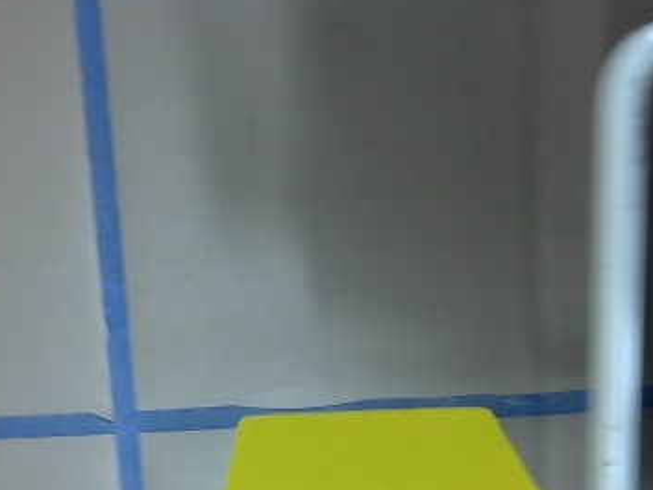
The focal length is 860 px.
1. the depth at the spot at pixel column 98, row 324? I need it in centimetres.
About 34.9 centimetres.
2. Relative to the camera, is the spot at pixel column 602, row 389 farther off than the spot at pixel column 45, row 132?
No.
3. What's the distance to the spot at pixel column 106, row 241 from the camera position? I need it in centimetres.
That's 34.4 centimetres.
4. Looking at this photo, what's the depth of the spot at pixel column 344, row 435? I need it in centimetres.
I'd estimate 15.6 centimetres.
